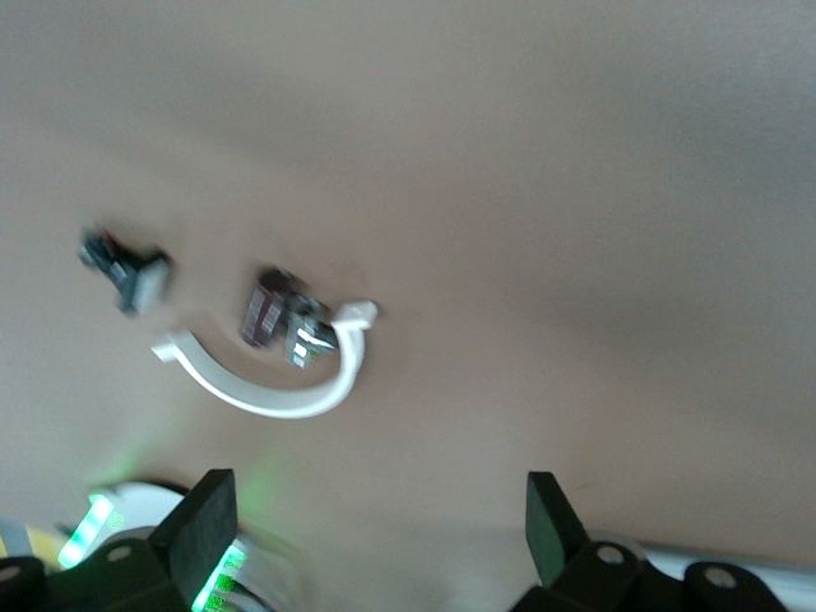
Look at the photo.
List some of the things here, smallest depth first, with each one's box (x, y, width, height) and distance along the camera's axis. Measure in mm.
1. white curved plastic piece: [153, 301, 224, 118], 367 mm
2. small dark metallic part: [242, 268, 55, 80], 373 mm

